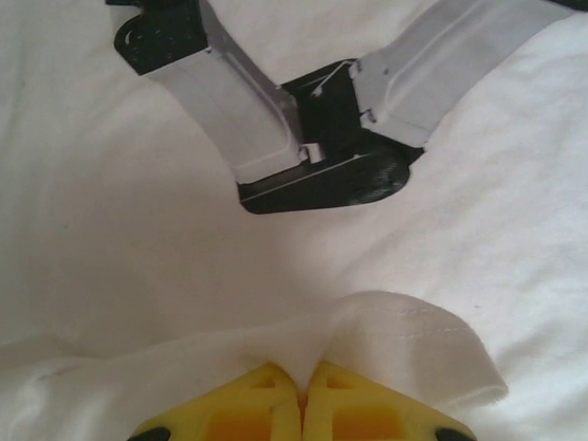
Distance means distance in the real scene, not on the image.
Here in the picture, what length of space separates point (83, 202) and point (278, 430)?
0.509 ft

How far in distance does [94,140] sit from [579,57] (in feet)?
0.704

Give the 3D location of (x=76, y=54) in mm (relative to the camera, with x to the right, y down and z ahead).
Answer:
(-99, -75, 190)

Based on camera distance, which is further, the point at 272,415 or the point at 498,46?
the point at 498,46

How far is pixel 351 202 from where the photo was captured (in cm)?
17.9

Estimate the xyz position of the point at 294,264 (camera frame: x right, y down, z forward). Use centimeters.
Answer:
(0.0, 1.9, 17.7)

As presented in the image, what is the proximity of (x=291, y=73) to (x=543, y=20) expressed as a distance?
0.367 ft

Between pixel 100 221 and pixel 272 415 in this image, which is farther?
pixel 100 221

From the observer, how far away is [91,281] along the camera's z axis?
179 mm

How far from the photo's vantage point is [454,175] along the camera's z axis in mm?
178

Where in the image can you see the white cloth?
(399,330)

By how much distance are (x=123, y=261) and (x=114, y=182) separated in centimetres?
3.5

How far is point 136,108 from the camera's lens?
0.612 ft

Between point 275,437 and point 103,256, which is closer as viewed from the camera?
point 275,437

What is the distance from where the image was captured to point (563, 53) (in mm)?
182

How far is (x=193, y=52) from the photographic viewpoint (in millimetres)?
187

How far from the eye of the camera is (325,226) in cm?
17.8

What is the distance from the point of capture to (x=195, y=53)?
0.188 meters
